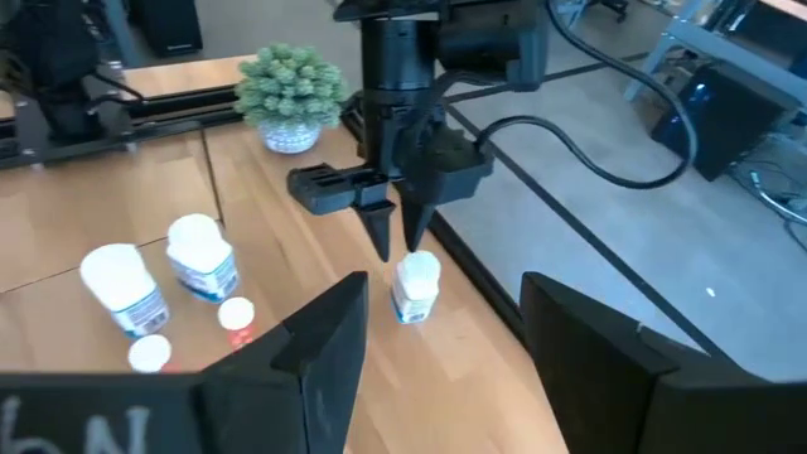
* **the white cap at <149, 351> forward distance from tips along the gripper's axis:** 151 mm
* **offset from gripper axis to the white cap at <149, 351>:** Left 201 mm / down 138 mm
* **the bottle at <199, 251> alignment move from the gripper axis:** Left 185 mm / down 87 mm
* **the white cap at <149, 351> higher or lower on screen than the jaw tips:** Lower
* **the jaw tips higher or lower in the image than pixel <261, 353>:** Higher
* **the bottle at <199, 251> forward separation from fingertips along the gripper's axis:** 219 mm
